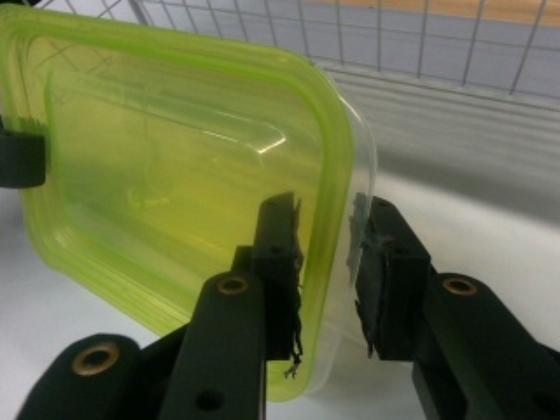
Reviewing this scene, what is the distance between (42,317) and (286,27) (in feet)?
0.845

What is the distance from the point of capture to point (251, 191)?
0.459ft

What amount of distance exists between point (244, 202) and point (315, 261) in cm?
6.0

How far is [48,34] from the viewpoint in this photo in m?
0.131

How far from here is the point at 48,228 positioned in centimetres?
18.1

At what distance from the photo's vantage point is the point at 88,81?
5.98 inches

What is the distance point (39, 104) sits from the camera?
6.40 inches

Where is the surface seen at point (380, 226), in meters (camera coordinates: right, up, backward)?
(0.023, -0.004, -0.087)

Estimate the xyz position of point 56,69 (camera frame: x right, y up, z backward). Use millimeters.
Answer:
(-89, 56, -151)

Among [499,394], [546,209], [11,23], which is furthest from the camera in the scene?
[546,209]

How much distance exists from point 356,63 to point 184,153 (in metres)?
0.147

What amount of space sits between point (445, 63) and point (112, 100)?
199 mm

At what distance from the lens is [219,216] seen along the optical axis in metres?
0.160

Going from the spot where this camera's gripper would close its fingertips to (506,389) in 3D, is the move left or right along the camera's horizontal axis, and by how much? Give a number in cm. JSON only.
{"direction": "right", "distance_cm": 1.8}

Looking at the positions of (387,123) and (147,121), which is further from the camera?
(387,123)

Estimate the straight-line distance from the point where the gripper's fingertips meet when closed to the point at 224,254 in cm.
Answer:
6.3

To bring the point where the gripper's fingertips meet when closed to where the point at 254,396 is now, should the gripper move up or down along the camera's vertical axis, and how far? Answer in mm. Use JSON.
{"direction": "down", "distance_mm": 18}

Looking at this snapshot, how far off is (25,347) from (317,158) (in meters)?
0.185

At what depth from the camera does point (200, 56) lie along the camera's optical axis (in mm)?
95

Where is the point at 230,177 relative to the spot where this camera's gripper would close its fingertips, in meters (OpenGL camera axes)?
(-0.030, 0.019, -0.033)

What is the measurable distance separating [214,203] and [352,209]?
8.2 cm

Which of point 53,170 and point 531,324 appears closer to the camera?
point 531,324

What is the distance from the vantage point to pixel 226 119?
0.433 ft

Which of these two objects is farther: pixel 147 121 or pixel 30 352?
pixel 30 352

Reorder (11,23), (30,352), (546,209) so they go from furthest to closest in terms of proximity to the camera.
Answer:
(30,352)
(546,209)
(11,23)

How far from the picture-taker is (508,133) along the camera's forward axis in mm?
191

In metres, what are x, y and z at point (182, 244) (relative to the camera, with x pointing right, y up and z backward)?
(-0.043, -0.015, -0.171)
